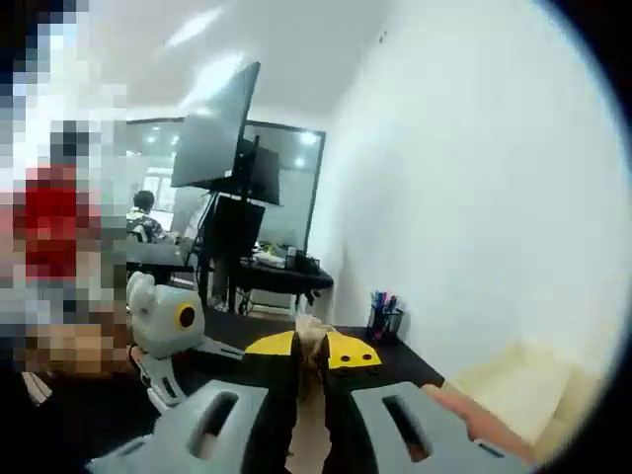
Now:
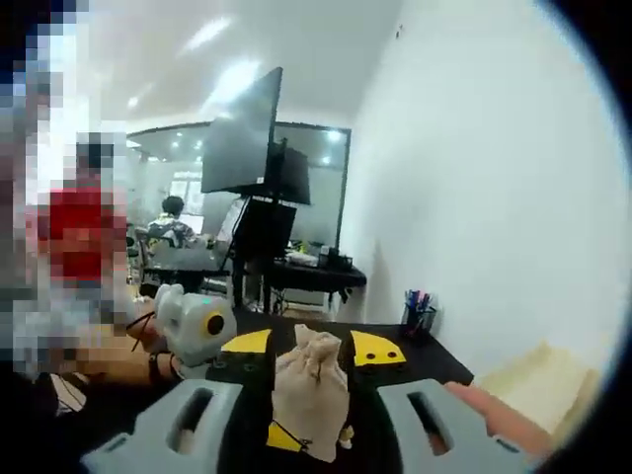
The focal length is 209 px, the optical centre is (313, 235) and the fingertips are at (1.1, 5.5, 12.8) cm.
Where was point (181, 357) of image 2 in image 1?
[145, 348]
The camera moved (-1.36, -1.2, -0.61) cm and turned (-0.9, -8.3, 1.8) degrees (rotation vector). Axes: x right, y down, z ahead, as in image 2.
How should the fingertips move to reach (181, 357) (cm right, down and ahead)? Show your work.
In image 1: (145, 348)
Lens distortion: too large to triangulate
Estimated depth ≈ 14.7 cm
Right of the camera ≈ -12.9 cm
Down from the camera ≈ 11.9 cm
Offset = (right, down, depth) - fingertips = (-12.9, 11.9, 14.7) - (1.1, 5.5, 12.8) = (-14.0, 6.4, 1.9) cm
Between the fingers? no
